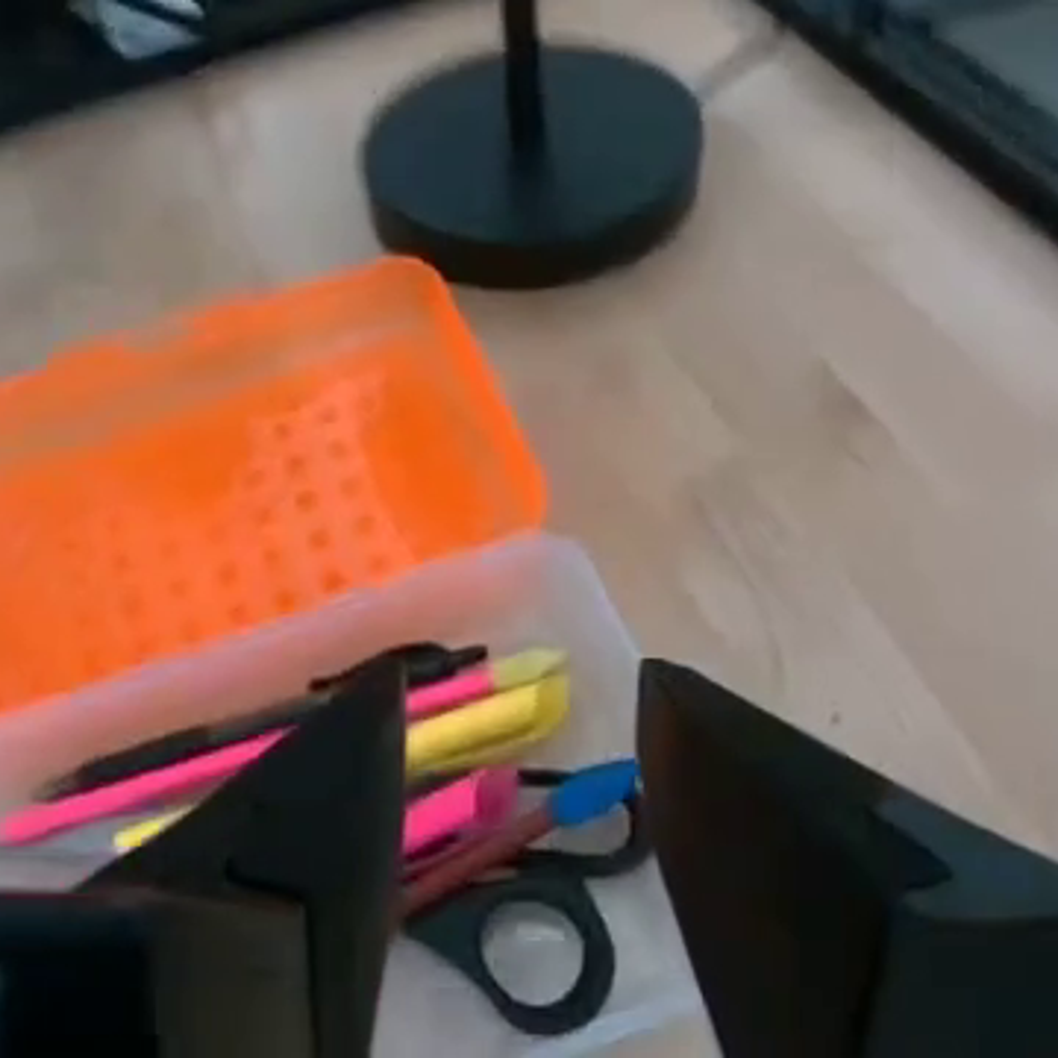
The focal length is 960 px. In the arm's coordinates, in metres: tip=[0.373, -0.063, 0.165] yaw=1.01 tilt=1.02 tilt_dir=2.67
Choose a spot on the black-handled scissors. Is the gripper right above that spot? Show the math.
Black-handled scissors: at (533, 938)
Spot straight below the gripper: (569, 992)
Offset right in the image: about -0.008 m
Offset up in the image: about 0.014 m
Image right, in the arm's axes = (cos(yaw), sin(yaw)) = (cos(1.01), sin(1.01)) = (0.532, 0.847)
Image up, in the arm's axes = (-sin(yaw), cos(yaw)) = (-0.847, 0.532)
Move = offset right * image right + offset up * image up = -0.008 * (0.532, 0.847) + 0.014 * (-0.847, 0.532) = (-0.016, 0.001) m
New position = tip + move = (0.373, -0.063) + (-0.016, 0.001) = (0.357, -0.062) m
Length of the move = sqrt((-0.016)^2 + 0.001^2) = 0.016 m
Lined up (within 0.02 m)? 0.016 < 0.02, so yes
